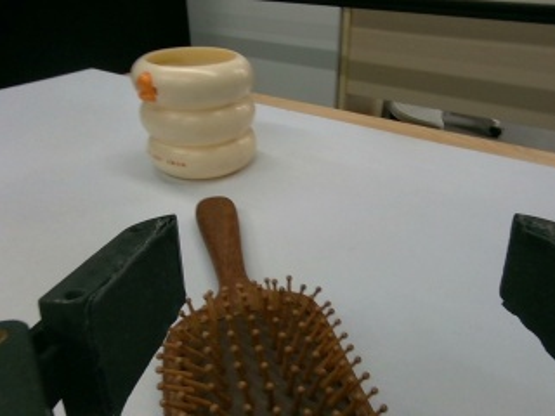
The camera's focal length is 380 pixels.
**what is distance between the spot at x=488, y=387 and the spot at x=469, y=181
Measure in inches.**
8.5 inches

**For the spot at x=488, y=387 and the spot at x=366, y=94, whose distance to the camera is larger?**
the spot at x=366, y=94

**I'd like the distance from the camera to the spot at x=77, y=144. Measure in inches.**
16.6 inches

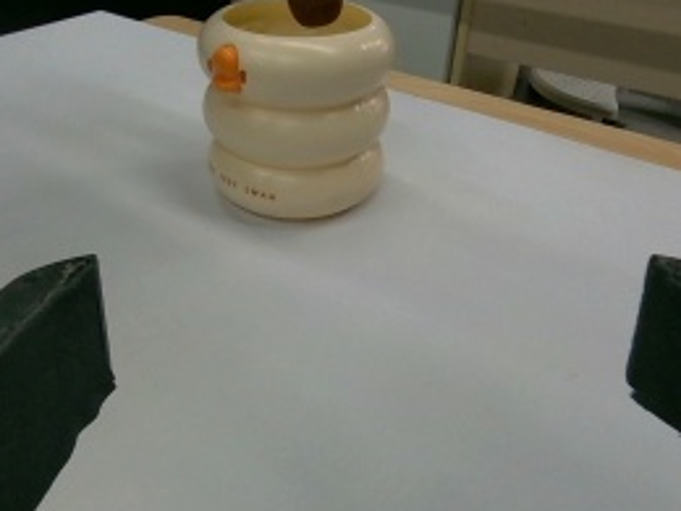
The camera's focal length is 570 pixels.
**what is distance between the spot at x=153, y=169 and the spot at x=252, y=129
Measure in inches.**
4.2 inches

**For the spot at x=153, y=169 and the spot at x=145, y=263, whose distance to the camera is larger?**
the spot at x=153, y=169

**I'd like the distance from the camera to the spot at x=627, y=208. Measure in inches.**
13.5 inches

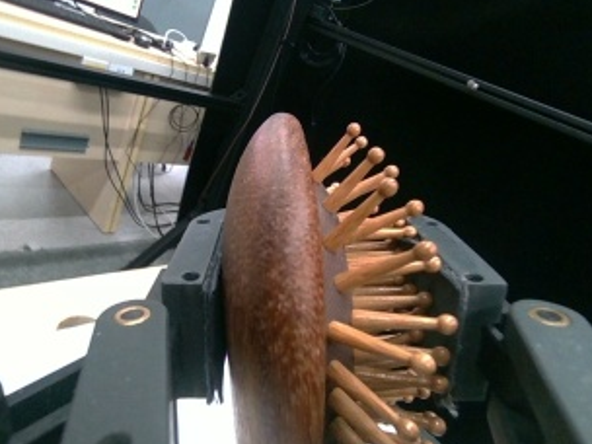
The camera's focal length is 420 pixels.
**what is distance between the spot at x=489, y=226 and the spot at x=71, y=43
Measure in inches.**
49.4 inches

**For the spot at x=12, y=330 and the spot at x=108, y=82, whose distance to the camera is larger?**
the spot at x=108, y=82

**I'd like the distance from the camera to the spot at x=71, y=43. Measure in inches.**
46.0 inches

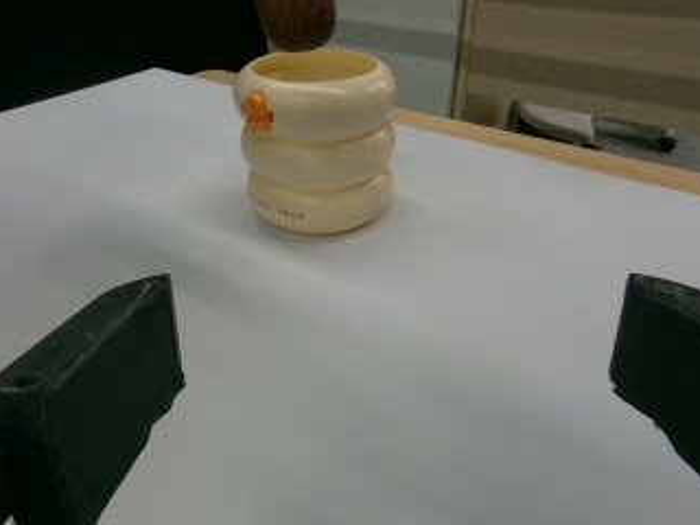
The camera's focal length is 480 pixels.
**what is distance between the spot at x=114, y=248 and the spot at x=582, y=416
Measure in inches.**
11.3 inches

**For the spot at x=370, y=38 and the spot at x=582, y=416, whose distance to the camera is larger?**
the spot at x=370, y=38

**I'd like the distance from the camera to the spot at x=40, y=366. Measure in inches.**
2.4 inches

